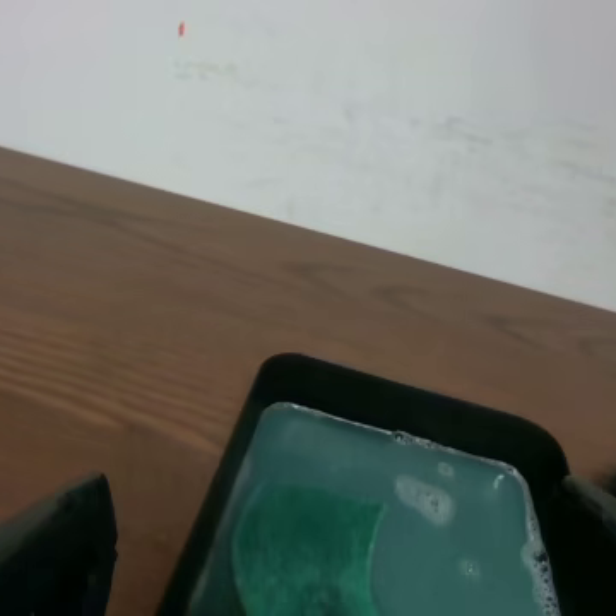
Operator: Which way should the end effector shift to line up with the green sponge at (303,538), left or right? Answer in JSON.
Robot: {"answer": "left"}
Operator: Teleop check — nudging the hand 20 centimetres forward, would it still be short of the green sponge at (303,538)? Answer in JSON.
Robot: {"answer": false}
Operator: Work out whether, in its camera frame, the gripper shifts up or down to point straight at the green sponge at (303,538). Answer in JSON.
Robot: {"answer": "down"}
